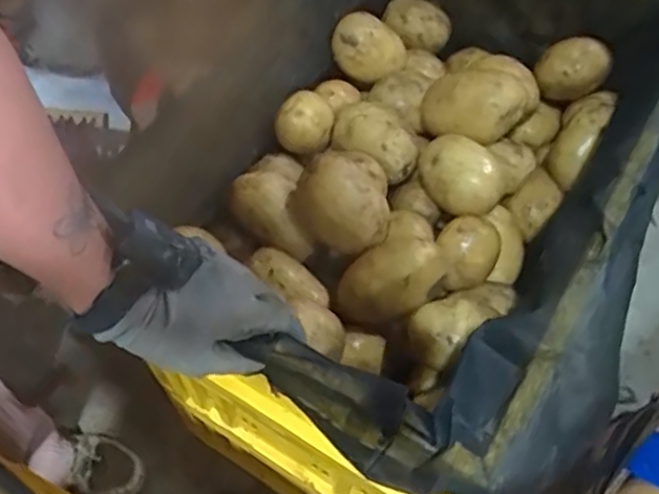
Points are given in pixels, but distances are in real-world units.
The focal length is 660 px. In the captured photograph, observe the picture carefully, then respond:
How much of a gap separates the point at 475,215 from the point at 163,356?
13.78 inches

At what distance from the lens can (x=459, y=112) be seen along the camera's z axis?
70.9cm

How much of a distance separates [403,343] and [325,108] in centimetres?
29.8

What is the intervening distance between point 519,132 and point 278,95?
290 mm

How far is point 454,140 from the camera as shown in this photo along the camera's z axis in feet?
2.277

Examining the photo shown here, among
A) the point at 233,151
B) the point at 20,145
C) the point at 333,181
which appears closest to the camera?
the point at 20,145

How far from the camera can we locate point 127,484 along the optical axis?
1002mm

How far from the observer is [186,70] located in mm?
962

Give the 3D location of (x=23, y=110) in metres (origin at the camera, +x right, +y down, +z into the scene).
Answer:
(-0.178, -0.079, 0.374)

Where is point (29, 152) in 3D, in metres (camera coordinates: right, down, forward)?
(-0.178, -0.056, 0.381)

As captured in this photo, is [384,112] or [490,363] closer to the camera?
[490,363]

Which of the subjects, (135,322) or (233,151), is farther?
(233,151)

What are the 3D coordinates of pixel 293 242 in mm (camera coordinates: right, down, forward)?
(-38, -4, 682)

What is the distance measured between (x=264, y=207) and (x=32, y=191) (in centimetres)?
30.7

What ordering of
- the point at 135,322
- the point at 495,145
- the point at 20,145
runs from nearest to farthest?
the point at 20,145, the point at 135,322, the point at 495,145

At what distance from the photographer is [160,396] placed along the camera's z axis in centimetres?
112.0

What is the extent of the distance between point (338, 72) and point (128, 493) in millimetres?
701

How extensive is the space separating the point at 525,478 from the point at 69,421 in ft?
2.882

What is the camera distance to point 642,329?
116.8 centimetres

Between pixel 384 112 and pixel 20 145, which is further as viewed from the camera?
pixel 384 112

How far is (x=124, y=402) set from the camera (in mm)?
1129

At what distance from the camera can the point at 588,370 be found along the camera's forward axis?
49.2 cm

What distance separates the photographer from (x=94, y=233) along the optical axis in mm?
435
